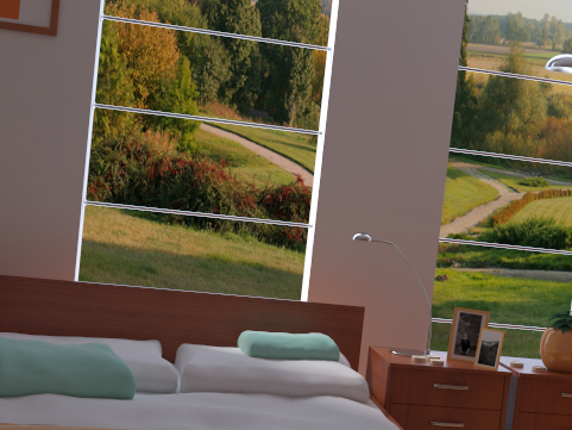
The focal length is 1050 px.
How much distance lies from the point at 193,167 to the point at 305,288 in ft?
6.86

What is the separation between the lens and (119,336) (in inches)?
153

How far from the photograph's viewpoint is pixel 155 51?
6158mm

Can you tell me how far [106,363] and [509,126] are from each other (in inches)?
145

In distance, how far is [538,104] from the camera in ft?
20.3

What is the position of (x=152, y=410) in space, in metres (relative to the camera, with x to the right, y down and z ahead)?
(-0.37, 0.54, 2.96)

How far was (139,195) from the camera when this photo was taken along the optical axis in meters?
6.17

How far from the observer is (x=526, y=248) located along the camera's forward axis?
4386 millimetres

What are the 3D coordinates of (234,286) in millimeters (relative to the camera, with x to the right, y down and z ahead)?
(-297, 422, 6272)

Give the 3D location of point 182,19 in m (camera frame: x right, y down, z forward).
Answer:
(-0.58, -1.11, 6.18)

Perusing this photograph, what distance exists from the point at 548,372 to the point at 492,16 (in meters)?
3.10

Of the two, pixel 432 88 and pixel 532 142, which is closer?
pixel 432 88

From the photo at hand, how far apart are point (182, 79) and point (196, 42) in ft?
0.75

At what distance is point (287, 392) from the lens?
337 centimetres

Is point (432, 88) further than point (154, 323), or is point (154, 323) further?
point (432, 88)

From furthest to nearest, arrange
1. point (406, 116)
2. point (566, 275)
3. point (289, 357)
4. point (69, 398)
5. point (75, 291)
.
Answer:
point (566, 275), point (406, 116), point (75, 291), point (289, 357), point (69, 398)

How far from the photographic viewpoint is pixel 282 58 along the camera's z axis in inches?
246

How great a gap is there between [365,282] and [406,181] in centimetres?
44

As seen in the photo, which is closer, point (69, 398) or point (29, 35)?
point (69, 398)

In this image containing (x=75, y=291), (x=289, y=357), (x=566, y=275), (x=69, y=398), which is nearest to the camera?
(x=69, y=398)

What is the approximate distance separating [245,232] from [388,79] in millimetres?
2249

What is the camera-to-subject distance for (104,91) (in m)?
6.11

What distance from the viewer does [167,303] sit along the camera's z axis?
3897mm
